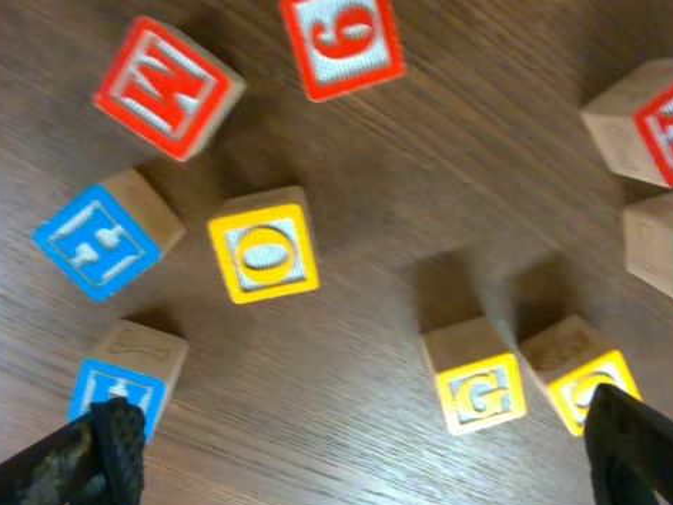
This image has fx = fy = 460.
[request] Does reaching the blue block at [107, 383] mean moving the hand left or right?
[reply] Left
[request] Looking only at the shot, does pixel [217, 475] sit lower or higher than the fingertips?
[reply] Lower
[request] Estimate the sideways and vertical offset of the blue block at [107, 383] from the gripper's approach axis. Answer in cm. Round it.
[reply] Left by 9 centimeters, down by 4 centimeters
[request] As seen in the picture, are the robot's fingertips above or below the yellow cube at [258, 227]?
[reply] Below
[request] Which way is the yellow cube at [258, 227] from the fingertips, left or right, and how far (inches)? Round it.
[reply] Left by 1 inch
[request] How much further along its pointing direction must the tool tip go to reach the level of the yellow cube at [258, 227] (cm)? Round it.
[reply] ~7 centimeters
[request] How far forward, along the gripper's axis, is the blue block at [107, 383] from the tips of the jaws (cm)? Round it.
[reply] ~6 centimeters
